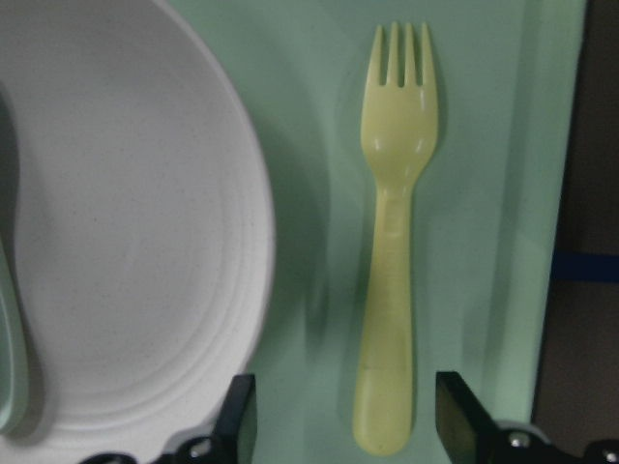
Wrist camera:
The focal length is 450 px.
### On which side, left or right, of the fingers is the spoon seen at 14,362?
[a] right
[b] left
[b]

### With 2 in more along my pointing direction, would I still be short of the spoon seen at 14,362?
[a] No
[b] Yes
[a]

